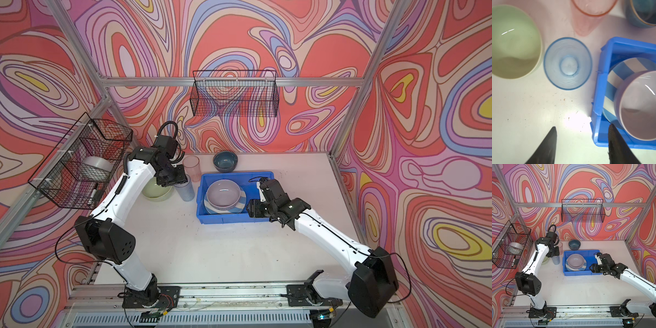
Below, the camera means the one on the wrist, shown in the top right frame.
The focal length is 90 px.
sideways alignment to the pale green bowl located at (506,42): Left 8 inches.
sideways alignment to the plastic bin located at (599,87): Right 2 inches.
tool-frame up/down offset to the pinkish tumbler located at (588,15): Up 4 inches.
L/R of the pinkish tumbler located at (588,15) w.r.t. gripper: Right.
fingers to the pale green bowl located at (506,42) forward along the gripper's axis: 9 inches.
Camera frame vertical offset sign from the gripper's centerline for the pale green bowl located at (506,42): Up.
